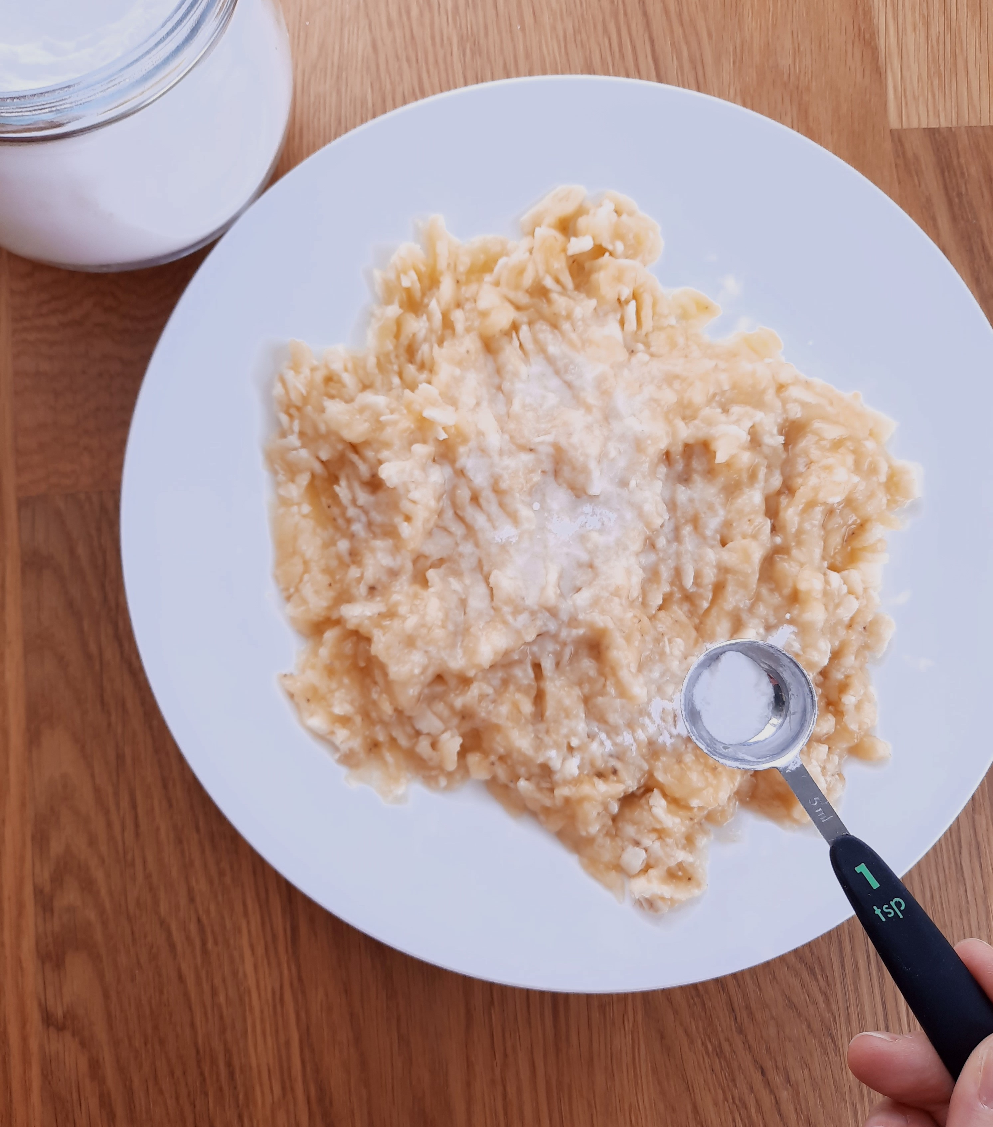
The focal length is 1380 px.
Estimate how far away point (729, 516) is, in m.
0.36
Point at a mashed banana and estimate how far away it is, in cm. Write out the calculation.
Pixel: (574, 537)
Edge pixels: (382, 277), (793, 818)
Span in pixels = √((793 - 382)² + (818 - 277)²) = 679 px
Actual span ≈ 17.5 cm
Distance = focal length × actual span / span in pixels = 1380 × 17.5 / 679 = 35.6 cm
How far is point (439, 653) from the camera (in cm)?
34.6
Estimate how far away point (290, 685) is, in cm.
35.4
